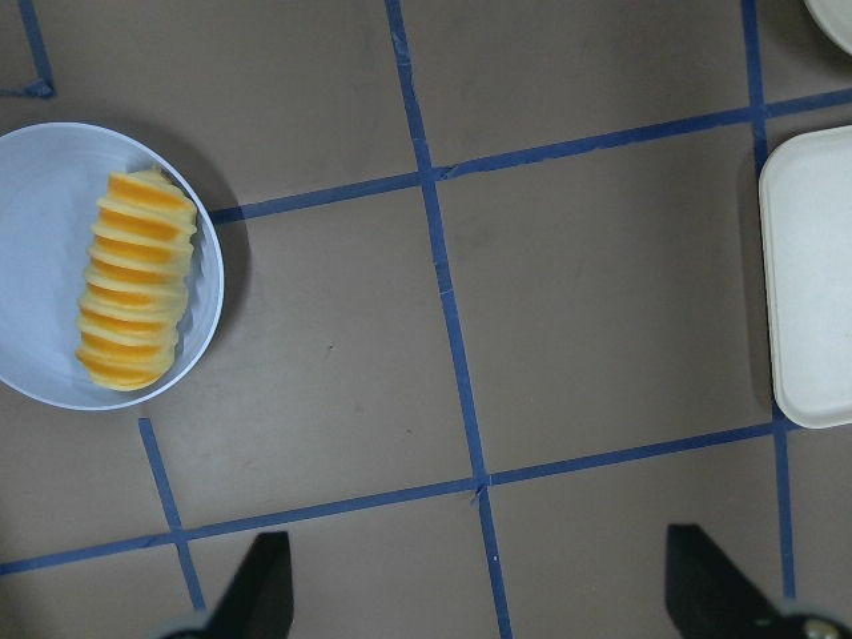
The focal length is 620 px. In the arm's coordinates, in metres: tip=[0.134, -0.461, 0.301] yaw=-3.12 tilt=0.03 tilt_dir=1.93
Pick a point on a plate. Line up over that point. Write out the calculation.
Plate: pixel (41, 266)
Spot straight below the gripper: (441, 338)
Offset right in the image ≈ -0.291 m
Offset up in the image ≈ 0.060 m
Image right, in the arm's axes = (cos(yaw), sin(yaw)) = (cos(-3.12), sin(-3.12)) = (-1.000, -0.022)
Image up, in the arm's axes = (-sin(yaw), cos(yaw)) = (0.022, -1.000)
Move = offset right × image right + offset up × image up = -0.291 × (-1.000, -0.022) + 0.060 × (0.022, -1.000) = (0.292, -0.054) m
Goal = tip + move = (0.134, -0.461) + (0.292, -0.054) = (0.426, -0.515) m
Distance to move = √(0.292² + (-0.054)²) = 0.297 m
Lined up before moving (within 0.02 m)? 0.297 ≥ 0.02, so no
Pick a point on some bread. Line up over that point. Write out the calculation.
Bread: pixel (132, 280)
Spot straight below the gripper: (441, 338)
Offset right in the image ≈ -0.205 m
Offset up in the image ≈ 0.052 m
Image right, in the arm's axes = (cos(yaw), sin(yaw)) = (cos(-3.12), sin(-3.12)) = (-1.000, -0.022)
Image up, in the arm's axes = (-sin(yaw), cos(yaw)) = (0.022, -1.000)
Move = offset right × image right + offset up × image up = -0.205 × (-1.000, -0.022) + 0.052 × (0.022, -1.000) = (0.206, -0.047) m
Goal = tip + move = (0.134, -0.461) + (0.206, -0.047) = (0.340, -0.508) m
Distance to move = √(0.206² + (-0.047)²) = 0.211 m
Lined up before moving (within 0.02 m)? 0.211 ≥ 0.02, so no
